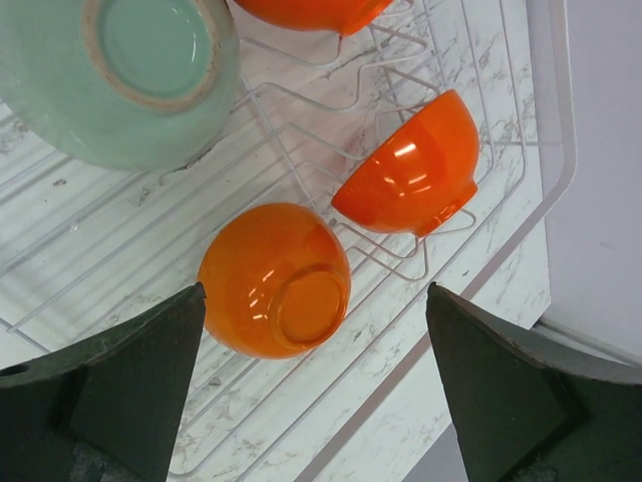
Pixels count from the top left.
Operator: left or right to line up w/ the orange bowl located at (x=415, y=181)? Tell me briefly.
Robot: Confirmed: right.
